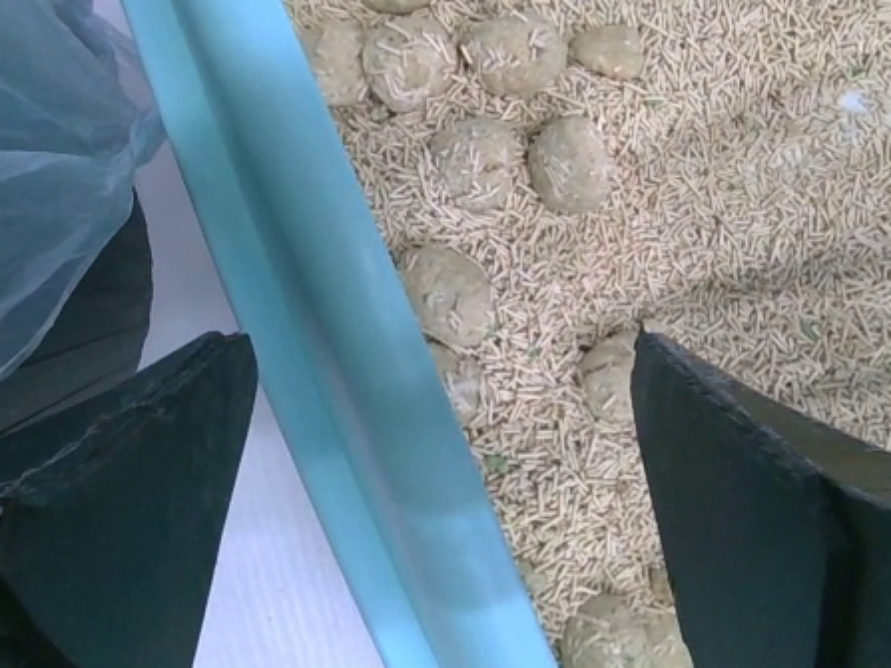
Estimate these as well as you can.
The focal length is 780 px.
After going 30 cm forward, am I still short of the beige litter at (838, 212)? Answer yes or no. No.
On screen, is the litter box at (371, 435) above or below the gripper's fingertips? Below.
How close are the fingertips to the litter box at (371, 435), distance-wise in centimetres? About 2.2 cm.
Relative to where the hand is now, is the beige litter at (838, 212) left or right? Right.
